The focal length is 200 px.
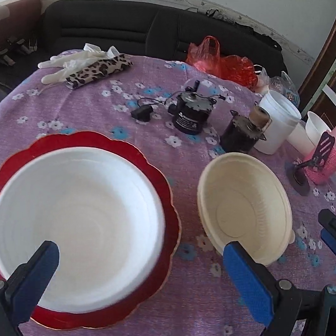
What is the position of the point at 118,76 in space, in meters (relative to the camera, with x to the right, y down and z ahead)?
(-0.106, -0.210, 0.401)

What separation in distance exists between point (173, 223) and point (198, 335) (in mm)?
132

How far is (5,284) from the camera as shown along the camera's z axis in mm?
48

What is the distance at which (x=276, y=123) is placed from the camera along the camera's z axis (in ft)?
1.014

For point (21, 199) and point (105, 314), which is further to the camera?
point (21, 199)

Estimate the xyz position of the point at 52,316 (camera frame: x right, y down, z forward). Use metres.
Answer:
(-0.091, 0.121, 0.102)

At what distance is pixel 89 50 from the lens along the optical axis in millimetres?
413

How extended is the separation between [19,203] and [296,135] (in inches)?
23.66

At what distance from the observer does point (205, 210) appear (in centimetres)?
19.2

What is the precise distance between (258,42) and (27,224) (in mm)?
1546

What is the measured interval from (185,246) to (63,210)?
5.61 inches

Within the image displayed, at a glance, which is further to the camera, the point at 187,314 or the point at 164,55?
the point at 164,55

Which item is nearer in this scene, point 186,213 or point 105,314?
point 105,314

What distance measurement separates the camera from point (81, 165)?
18.6 cm

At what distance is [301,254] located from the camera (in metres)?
0.249

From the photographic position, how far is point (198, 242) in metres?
0.215

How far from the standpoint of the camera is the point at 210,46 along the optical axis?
0.852 m
